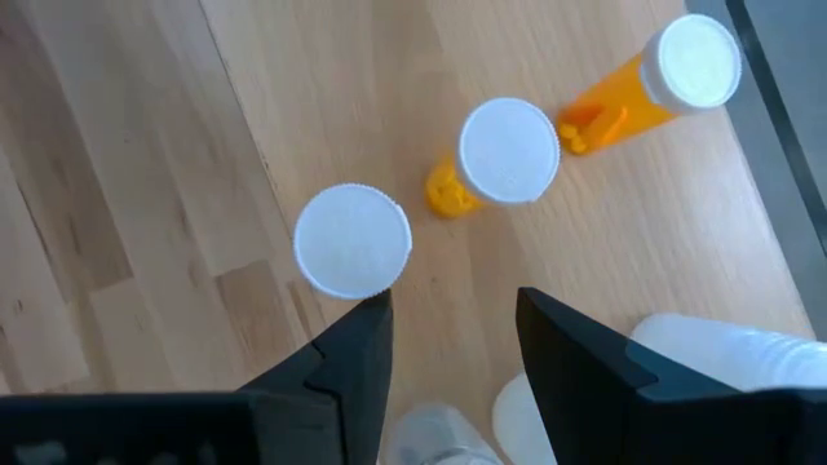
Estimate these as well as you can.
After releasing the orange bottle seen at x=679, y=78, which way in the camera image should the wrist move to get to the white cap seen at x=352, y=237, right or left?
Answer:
Left
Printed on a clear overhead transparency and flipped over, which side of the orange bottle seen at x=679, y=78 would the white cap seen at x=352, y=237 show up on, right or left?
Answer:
Right
